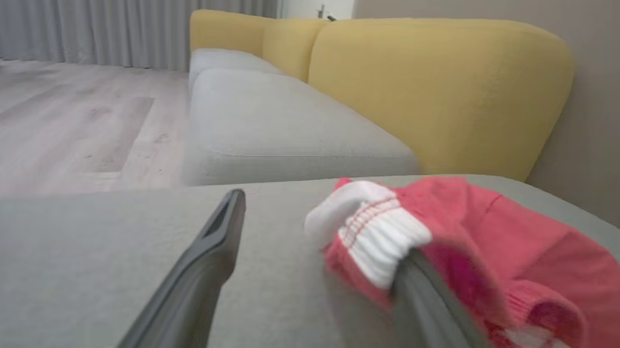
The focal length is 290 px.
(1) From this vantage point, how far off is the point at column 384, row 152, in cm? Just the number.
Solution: 70.1
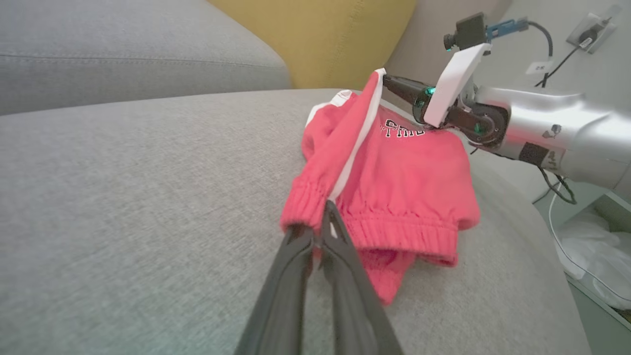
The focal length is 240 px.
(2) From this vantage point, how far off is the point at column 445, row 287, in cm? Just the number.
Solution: 16.1
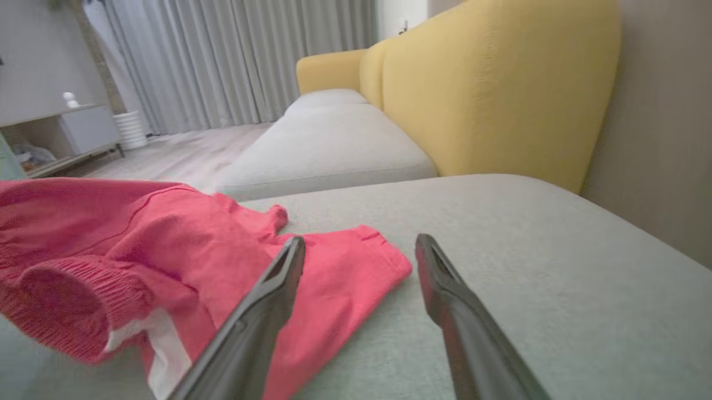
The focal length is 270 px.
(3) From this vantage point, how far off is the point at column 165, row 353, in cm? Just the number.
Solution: 17.6
